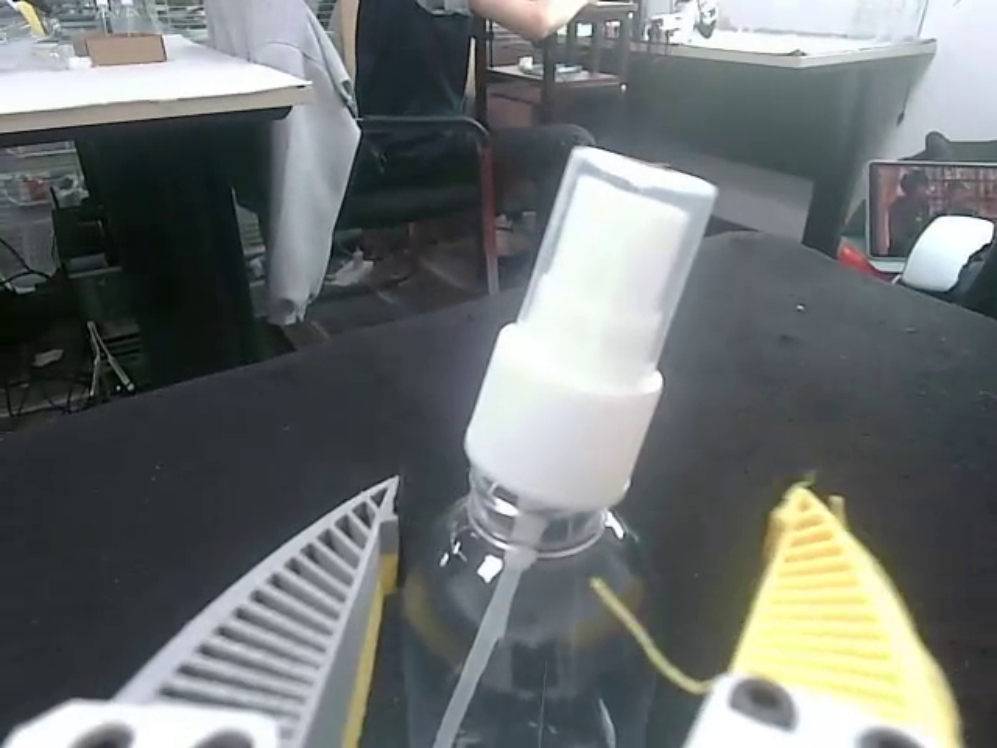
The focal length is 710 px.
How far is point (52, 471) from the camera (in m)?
0.266
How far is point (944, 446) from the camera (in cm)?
28.3
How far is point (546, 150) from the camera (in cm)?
153.2
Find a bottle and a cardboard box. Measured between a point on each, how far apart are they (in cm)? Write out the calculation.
Bottle: at (517, 658), depth ~ 10.7 cm
Cardboard box: at (105, 47), depth ~ 109.4 cm
Offset across the image ~ 79.1 cm
Depth offset = 109.4 - 10.7 = 98.7 cm
Straight-line distance = sqrt(offset across the image**2 + depth offset**2) = sqrt(79.1**2 + 98.7**2) = 126.5 cm
